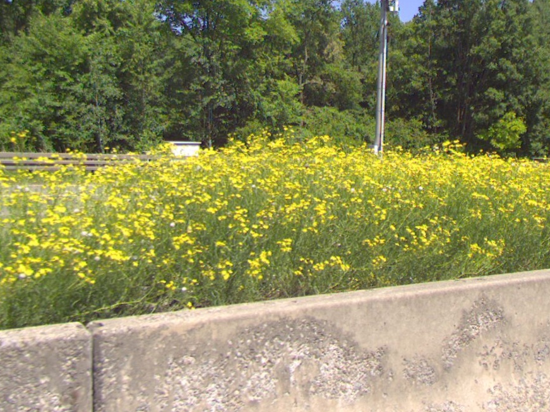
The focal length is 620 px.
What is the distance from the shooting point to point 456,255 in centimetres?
355

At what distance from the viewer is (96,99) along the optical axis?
1249 inches

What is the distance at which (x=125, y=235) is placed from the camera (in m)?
2.70

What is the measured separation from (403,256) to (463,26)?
42608 millimetres

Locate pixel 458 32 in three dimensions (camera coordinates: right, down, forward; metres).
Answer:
(11.71, -10.64, 39.19)

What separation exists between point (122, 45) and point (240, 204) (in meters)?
28.8

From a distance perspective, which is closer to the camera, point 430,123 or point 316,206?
point 316,206

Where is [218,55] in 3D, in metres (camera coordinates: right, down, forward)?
(-3.37, -8.64, 36.48)

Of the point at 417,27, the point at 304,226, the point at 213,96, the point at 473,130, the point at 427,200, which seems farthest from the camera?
the point at 417,27

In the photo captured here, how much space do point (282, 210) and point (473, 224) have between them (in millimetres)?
1454

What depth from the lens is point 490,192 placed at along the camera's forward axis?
3.77 metres

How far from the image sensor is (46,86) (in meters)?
33.2

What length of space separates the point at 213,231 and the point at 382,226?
41.0 inches

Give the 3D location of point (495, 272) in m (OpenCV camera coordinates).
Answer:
(1.39, 0.40, 3.99)

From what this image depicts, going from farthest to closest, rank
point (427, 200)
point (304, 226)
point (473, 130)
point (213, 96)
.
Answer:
point (473, 130), point (213, 96), point (427, 200), point (304, 226)

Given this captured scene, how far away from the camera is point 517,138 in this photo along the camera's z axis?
129 ft

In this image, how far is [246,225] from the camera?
2891mm

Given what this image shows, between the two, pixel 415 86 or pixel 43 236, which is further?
pixel 415 86

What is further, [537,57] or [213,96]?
[537,57]

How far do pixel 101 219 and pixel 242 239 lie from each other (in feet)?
2.18

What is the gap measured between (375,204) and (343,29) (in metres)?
77.0

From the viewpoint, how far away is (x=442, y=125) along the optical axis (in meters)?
37.4

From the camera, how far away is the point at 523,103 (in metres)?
38.3
